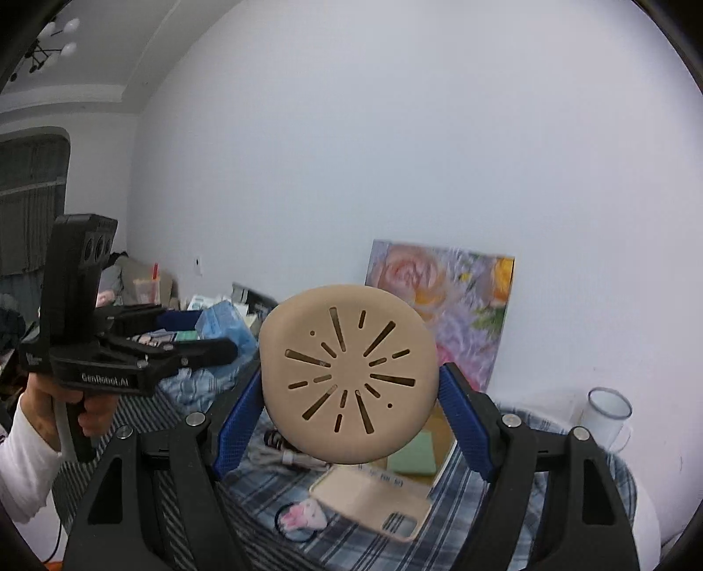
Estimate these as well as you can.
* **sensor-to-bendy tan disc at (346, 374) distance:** 10 cm
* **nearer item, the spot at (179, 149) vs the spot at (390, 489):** the spot at (390, 489)
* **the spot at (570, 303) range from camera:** 37 cm
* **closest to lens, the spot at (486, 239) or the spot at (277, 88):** the spot at (486, 239)
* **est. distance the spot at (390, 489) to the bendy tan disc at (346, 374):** 29 cm
